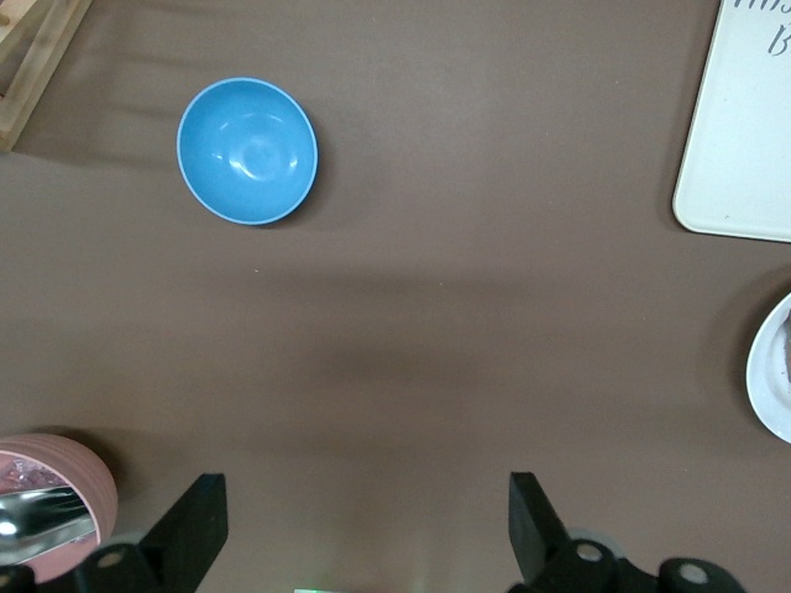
[INFO] shift to point the jaws at the blue bowl at pixel x=245, y=145 (millimetres): 147 to the left; 193 up
[INFO] the blue bowl at pixel x=245, y=145 forward offset from the fingertips along the tool axis (millimetres): 339
